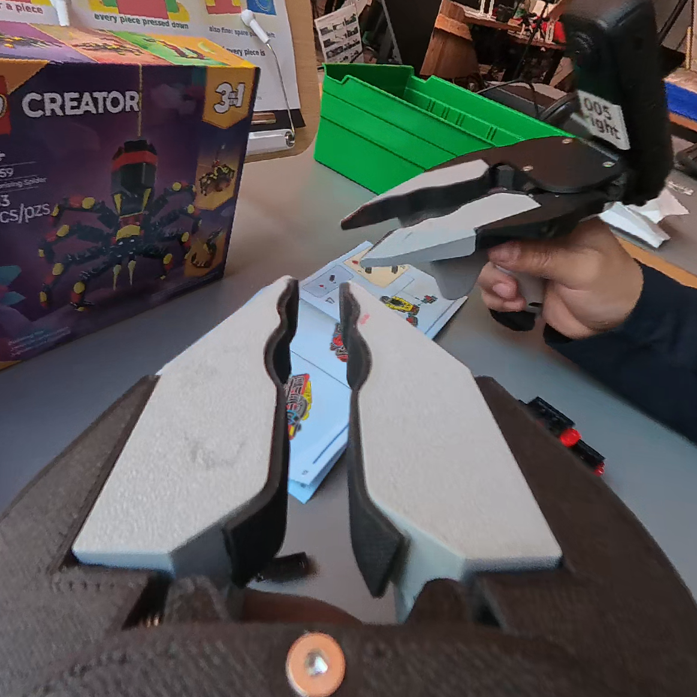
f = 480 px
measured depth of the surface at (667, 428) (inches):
14.3
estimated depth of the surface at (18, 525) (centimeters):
6.6
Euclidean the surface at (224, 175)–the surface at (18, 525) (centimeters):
24.3
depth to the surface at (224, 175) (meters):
0.272
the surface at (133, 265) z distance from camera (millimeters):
254
